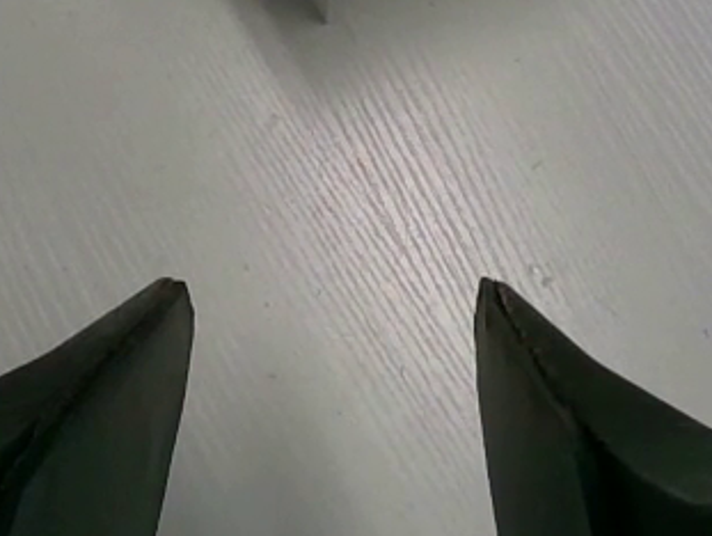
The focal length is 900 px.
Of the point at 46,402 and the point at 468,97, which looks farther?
the point at 468,97

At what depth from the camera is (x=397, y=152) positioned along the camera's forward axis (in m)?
0.31

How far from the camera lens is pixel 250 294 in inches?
11.77

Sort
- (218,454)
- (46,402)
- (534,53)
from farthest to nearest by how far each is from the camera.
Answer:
1. (534,53)
2. (218,454)
3. (46,402)

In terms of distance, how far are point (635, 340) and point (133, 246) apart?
0.17 metres

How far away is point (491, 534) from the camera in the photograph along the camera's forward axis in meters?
0.29

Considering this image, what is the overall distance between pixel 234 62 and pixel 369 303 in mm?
95

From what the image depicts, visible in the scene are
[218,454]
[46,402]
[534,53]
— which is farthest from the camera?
[534,53]

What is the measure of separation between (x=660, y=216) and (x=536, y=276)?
5.0cm

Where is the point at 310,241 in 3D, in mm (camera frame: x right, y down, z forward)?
(-15, -9, 302)

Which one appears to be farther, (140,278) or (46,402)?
(140,278)

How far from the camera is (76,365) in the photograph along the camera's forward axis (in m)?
0.11

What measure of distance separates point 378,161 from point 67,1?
4.81 inches

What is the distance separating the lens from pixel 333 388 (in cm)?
29.7

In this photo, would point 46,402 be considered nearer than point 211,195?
Yes

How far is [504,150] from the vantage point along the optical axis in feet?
1.02

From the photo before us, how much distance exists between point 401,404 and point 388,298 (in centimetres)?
3.5

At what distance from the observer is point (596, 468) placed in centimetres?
7.9

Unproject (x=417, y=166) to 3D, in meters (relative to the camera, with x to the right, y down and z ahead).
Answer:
(0.021, -0.035, 0.308)

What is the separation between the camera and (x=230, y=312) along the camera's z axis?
298mm

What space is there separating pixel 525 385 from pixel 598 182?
21.8 cm

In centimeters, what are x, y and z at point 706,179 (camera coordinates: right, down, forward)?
(12.4, -3.1, 31.4)

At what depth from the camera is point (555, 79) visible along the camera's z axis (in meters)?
0.32
